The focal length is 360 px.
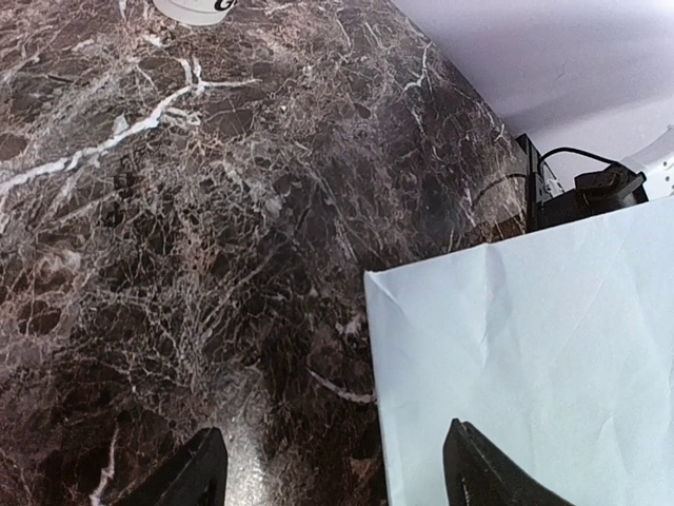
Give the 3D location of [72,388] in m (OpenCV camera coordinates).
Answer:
(-0.102, 0.053, 0.112)

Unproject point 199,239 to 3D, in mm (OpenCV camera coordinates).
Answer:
(-62, -7, 166)

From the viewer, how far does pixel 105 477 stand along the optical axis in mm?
106

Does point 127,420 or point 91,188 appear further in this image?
point 91,188

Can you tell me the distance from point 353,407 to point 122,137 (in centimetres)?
18.7

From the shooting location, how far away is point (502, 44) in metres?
0.466

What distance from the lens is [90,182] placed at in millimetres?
141

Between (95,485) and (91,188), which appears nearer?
(95,485)

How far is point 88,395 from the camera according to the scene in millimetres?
115

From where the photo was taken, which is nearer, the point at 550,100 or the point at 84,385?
the point at 84,385

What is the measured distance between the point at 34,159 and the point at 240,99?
0.423 ft

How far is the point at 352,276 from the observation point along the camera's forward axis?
0.701 feet

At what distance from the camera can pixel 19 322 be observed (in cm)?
10.6

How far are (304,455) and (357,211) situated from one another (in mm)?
151

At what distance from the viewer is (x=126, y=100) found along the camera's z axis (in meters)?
0.164

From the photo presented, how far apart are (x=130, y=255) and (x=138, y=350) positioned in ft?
0.137

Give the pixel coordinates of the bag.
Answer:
(527,347)

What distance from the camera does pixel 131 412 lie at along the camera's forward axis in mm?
123
